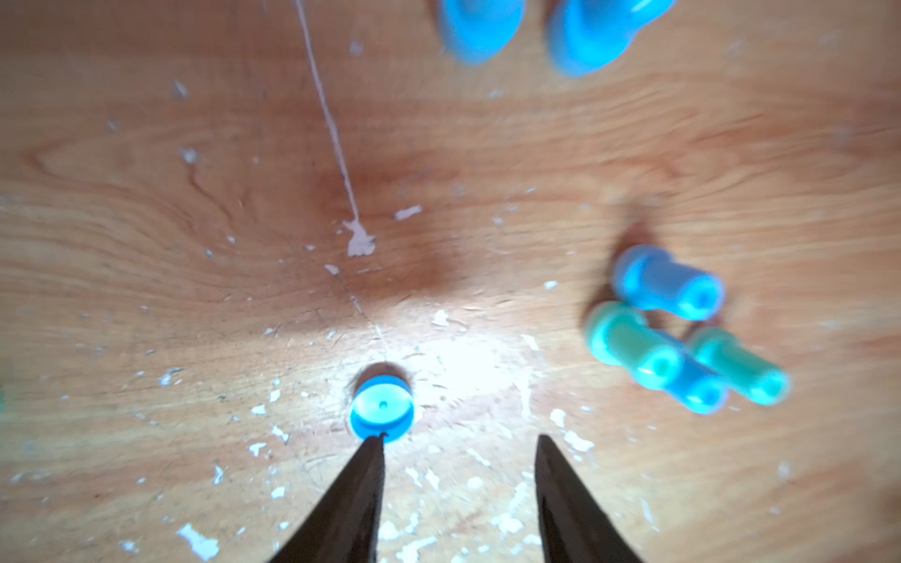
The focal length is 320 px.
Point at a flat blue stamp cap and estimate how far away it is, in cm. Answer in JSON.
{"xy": [382, 409], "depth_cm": 13.4}
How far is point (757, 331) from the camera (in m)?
0.17
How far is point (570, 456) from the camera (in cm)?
16.6
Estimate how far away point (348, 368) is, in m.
0.13
